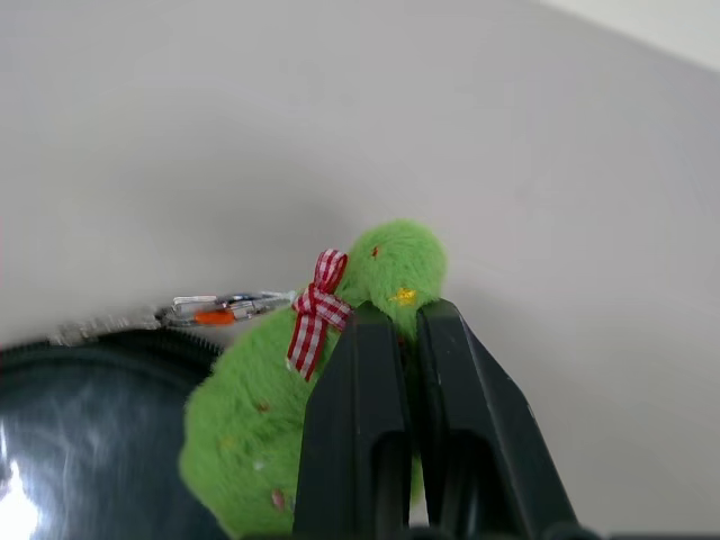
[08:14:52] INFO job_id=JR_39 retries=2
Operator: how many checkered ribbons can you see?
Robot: just one
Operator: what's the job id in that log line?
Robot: JR_39
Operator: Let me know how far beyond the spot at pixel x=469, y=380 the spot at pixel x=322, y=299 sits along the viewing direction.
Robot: 0.034 metres
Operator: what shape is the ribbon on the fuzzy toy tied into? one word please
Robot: bow
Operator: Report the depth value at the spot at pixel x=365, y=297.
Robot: 0.098 metres
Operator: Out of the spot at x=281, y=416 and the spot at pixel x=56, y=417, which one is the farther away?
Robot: The spot at pixel x=56, y=417
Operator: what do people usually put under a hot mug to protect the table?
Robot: a coaster
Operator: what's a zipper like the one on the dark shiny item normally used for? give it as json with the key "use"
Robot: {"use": "opening and closing a bag or case"}
